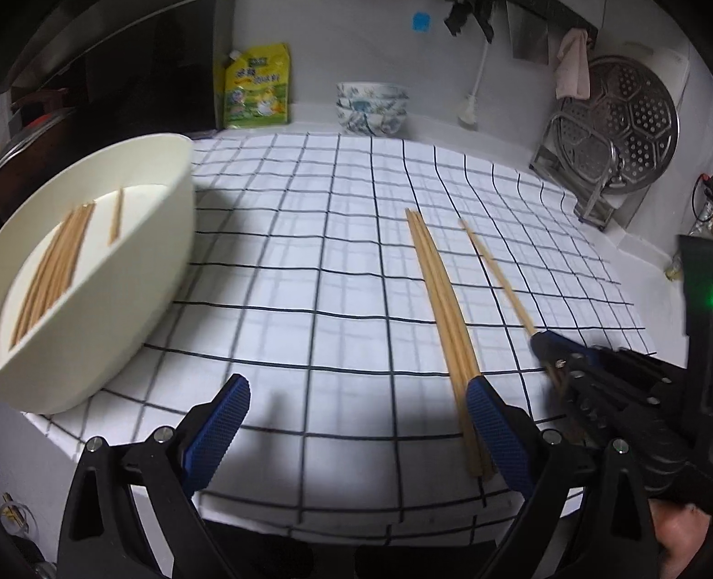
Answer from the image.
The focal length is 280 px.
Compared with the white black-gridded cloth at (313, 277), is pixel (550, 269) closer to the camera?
Nope.
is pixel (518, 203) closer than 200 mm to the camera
Nope.
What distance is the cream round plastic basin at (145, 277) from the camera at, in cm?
11.7 cm.
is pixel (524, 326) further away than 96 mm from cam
Yep.
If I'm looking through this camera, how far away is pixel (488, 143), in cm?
49.0 cm.
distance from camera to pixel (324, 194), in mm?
277 mm.
